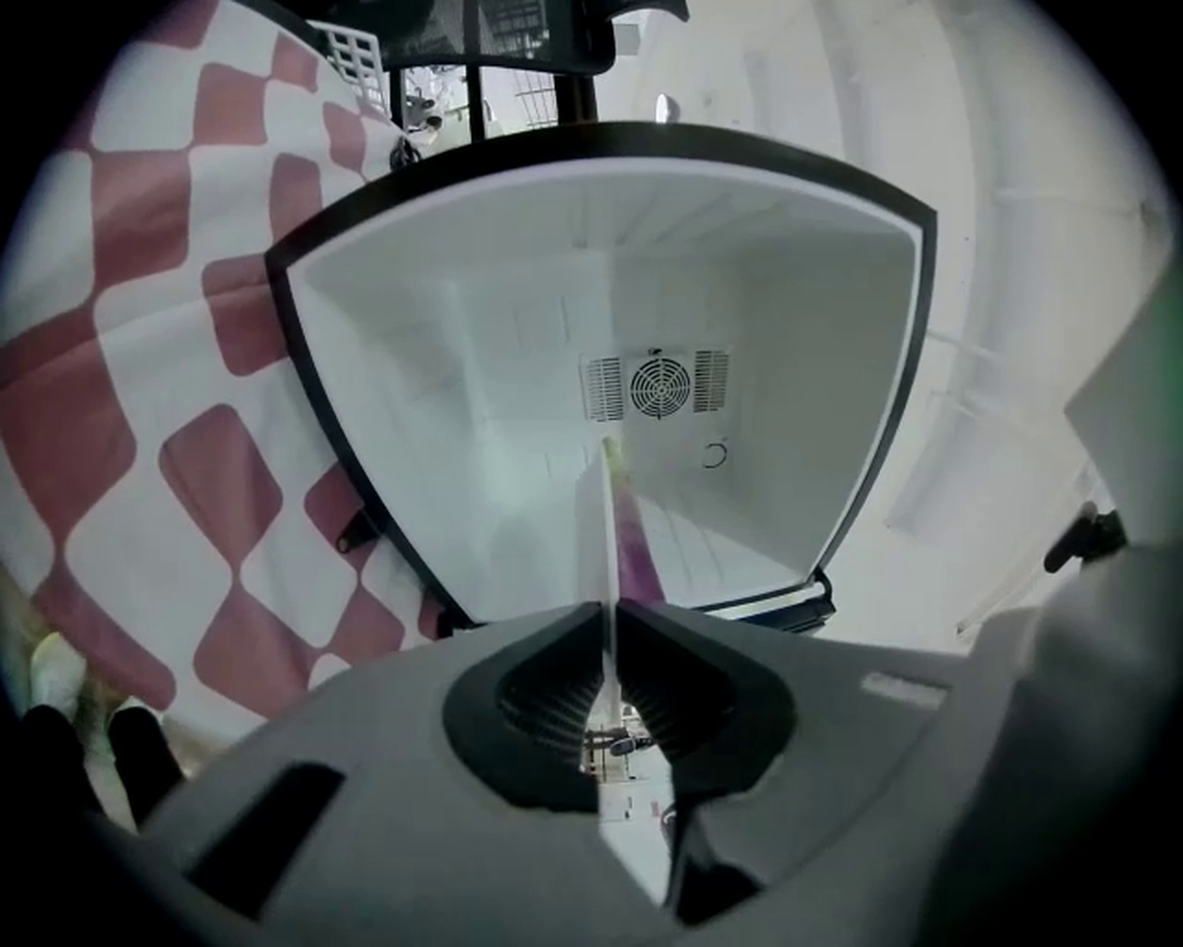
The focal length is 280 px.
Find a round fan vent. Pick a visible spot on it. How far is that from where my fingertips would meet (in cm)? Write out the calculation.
Where the fingertips would meet: pixel (616, 599), depth ~ 11.0 cm
Round fan vent: pixel (660, 387), depth ~ 38.0 cm
Ahead = object depth - fingertip depth = 38.0 - 11.0 = 27.0 cm
Right of the fingertips ~ 8.2 cm
Down from the fingertips ~ -17.1 cm
Total distance = sqrt(ahead**2 + right**2 + down**2) = sqrt(27.0**2 + 8.2**2 + (-17.1)**2) = 33.0 cm
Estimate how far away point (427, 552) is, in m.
0.247
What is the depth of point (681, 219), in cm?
17.5
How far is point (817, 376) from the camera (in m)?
0.237
